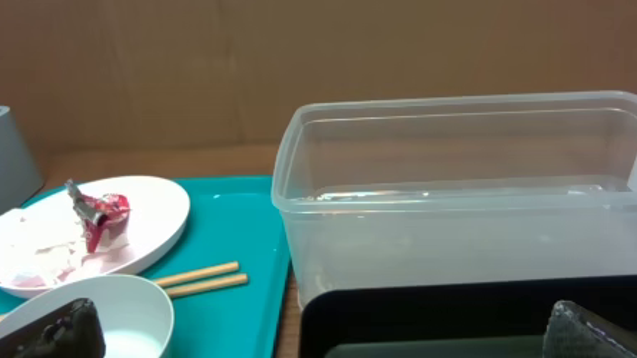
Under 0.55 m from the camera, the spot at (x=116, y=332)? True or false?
true
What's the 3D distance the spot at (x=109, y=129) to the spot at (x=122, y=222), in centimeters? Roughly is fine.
Looks like 28 cm.
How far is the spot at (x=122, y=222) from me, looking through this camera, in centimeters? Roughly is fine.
Its depth is about 43 cm.
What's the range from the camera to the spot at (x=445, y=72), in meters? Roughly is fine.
0.57 m from the camera.
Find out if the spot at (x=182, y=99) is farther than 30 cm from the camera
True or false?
true
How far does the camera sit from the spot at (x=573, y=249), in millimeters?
About 317 mm.
